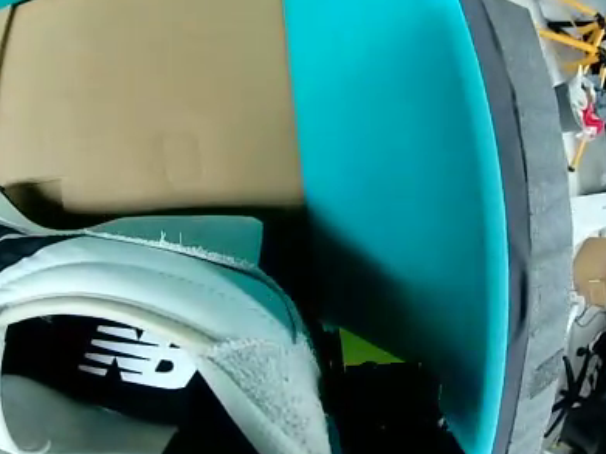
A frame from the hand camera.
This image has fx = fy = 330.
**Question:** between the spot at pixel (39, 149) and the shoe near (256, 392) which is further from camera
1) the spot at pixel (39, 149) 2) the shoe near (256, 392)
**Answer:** 1) the spot at pixel (39, 149)

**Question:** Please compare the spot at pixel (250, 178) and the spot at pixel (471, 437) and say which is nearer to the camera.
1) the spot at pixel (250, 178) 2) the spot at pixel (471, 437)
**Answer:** 2) the spot at pixel (471, 437)

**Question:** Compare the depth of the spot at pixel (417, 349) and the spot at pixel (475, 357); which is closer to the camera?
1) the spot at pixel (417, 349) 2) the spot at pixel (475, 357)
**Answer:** 2) the spot at pixel (475, 357)

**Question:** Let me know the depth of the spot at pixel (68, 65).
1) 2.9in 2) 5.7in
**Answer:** 2) 5.7in

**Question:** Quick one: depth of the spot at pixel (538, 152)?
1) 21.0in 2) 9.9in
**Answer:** 2) 9.9in

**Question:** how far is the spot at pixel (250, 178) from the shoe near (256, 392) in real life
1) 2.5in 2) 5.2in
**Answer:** 2) 5.2in

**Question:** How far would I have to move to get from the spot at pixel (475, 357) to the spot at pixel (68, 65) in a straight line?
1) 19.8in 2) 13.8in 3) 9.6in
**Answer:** 3) 9.6in

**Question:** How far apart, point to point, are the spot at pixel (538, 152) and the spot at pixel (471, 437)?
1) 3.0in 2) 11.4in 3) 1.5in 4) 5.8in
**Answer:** 2) 11.4in

